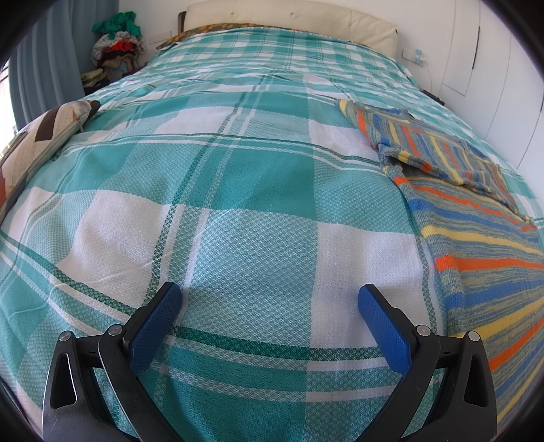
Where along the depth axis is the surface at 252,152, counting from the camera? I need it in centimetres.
Along the camera's viewing axis, the surface at 252,152 is 16.6 cm out.

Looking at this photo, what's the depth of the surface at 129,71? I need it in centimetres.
The depth of the surface at 129,71 is 116.5 cm.

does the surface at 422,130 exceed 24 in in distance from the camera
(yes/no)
No

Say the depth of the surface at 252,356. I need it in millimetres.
In camera coordinates, the surface at 252,356 has a depth of 75 mm.

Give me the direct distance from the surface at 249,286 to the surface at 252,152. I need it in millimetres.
Going straight from the surface at 249,286 to the surface at 252,152 covers 115 mm.

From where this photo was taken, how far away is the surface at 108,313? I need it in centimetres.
From the lens, the surface at 108,313 is about 7.6 cm away.

